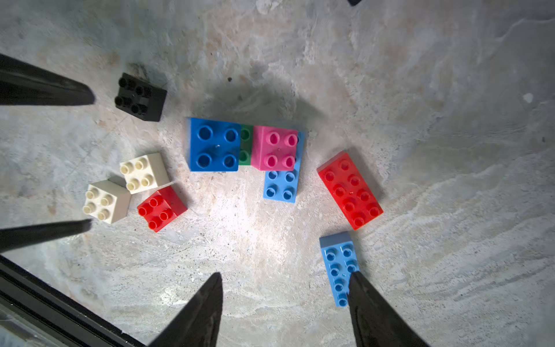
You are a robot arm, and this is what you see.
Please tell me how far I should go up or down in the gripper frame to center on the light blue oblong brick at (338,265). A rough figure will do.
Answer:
It's 7 cm down.
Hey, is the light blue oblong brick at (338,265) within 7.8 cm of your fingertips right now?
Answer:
no
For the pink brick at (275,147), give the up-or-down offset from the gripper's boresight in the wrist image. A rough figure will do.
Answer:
Just 3 cm up.
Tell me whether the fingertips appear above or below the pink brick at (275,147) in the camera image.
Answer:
The fingertips appear below the pink brick at (275,147) in the camera image.
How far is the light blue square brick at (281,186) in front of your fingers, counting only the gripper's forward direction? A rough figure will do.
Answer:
9 cm ahead.
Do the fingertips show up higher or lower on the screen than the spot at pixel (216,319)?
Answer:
The fingertips are higher in the picture.
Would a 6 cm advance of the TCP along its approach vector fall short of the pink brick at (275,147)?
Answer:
yes
